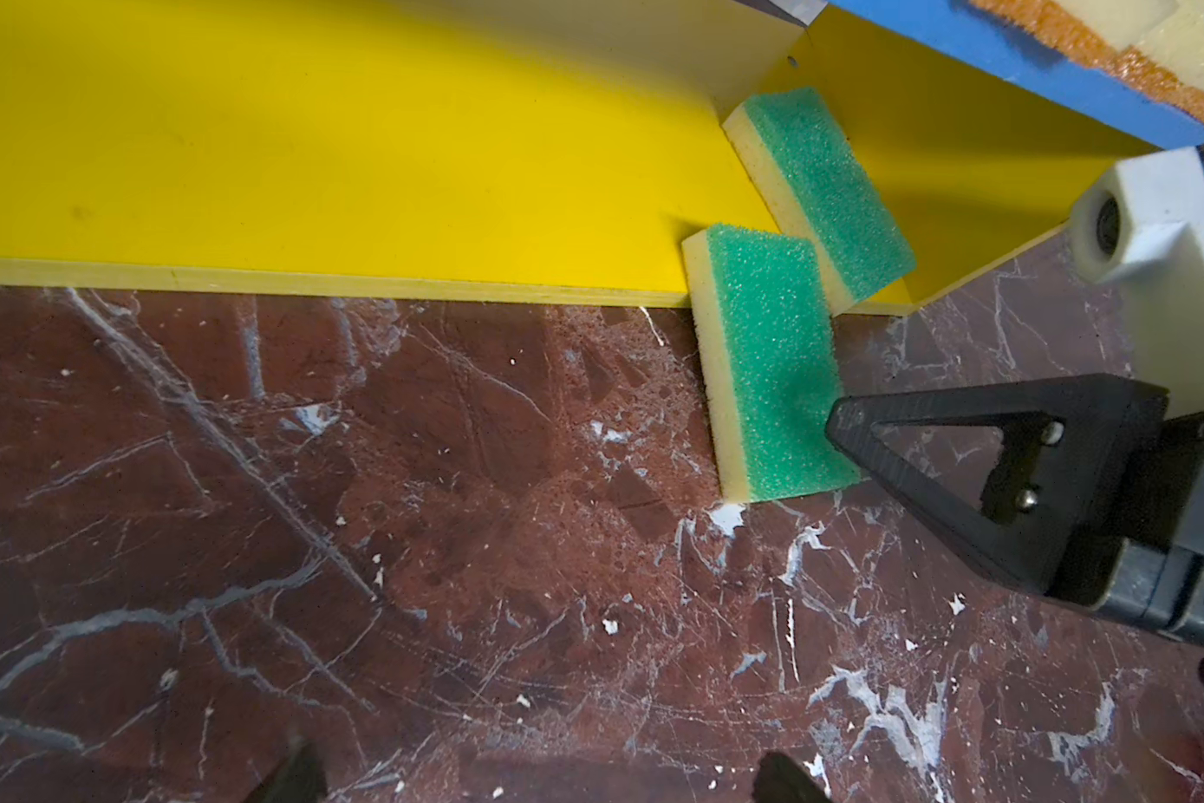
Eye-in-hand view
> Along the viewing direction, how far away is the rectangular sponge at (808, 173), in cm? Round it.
31 cm
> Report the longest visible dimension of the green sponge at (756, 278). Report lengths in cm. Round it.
11 cm
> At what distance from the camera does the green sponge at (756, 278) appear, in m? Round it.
0.26 m
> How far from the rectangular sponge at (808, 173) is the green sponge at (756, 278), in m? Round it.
0.09 m
